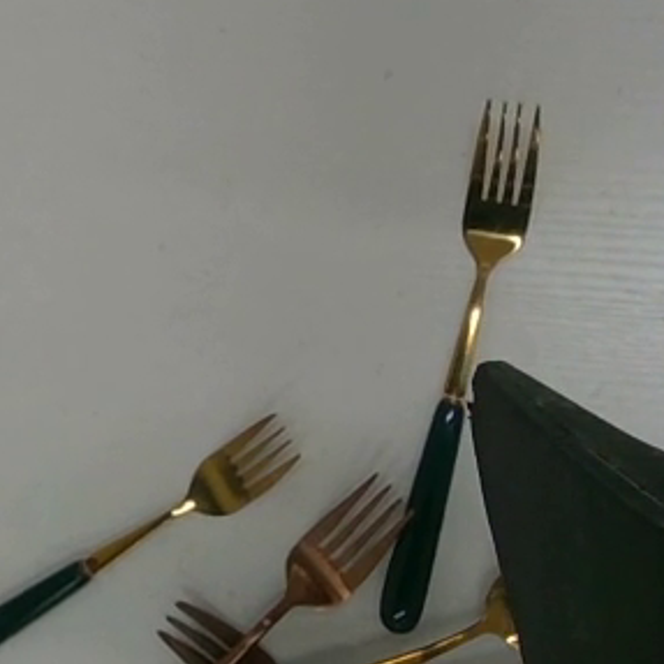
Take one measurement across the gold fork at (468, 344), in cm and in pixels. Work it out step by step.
Actual span ≈ 19.3 cm
Endpoints: (409, 630), (519, 104)
Span in the image = √((519 − 409)² + (630 − 104)²) = 537 px
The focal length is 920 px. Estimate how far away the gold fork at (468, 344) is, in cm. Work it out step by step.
Distance = focal length × actual span / span in the image = 920 × 19.3 / 537 = 33.1 cm
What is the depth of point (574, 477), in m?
0.100
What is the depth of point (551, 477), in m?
0.108
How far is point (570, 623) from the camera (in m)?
0.102
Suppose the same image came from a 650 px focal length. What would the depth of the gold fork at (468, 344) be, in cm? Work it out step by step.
Distance = focal length × actual span / span in the image = 650 × 19.3 / 537 = 23.4 cm
